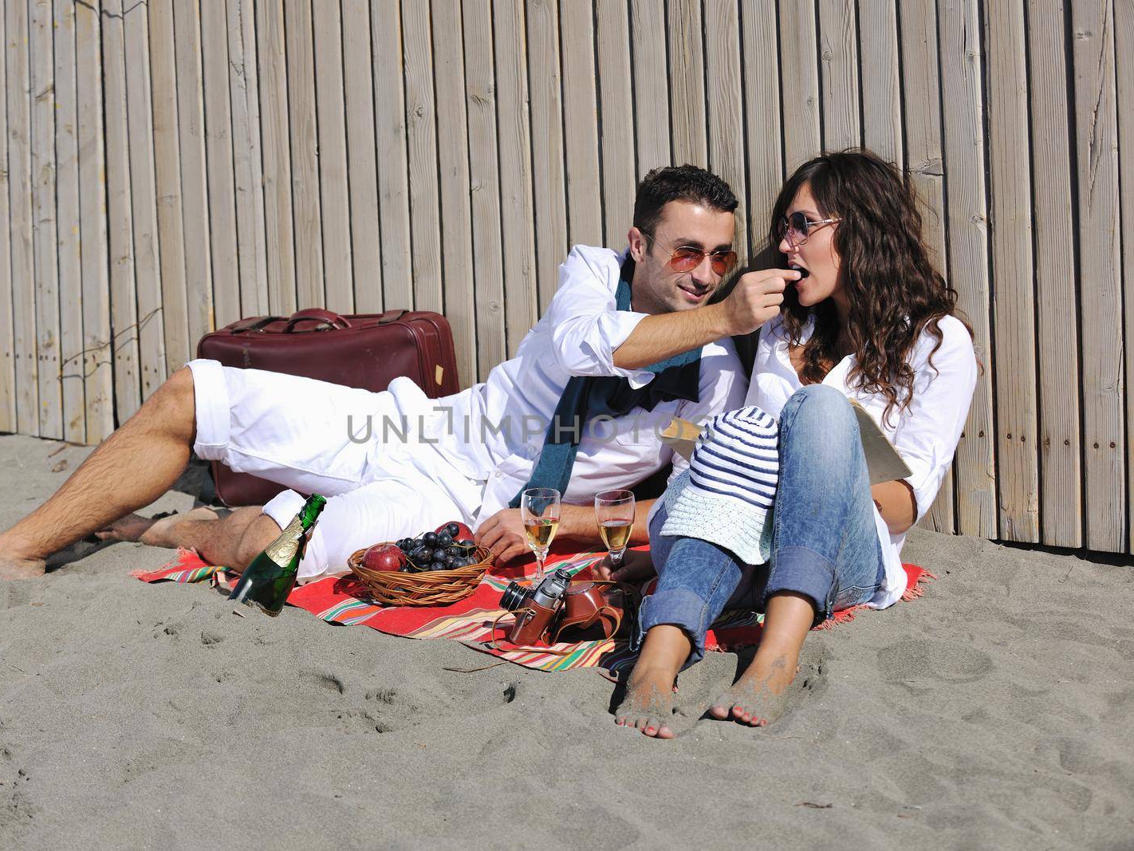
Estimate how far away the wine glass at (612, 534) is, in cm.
292.8
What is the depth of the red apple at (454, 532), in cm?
357.0
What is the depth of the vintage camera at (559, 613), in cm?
285.4
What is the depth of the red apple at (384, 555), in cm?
331.1
